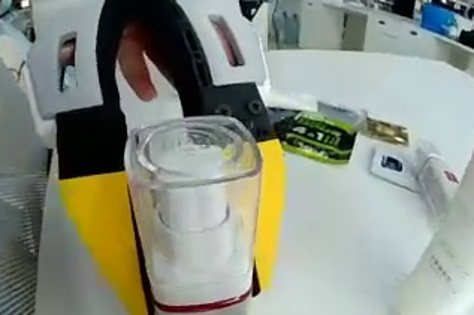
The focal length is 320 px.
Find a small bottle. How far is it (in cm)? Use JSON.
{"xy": [195, 169], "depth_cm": 6.3}
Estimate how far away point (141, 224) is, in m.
0.071
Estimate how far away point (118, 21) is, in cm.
11.1
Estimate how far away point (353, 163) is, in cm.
28.2
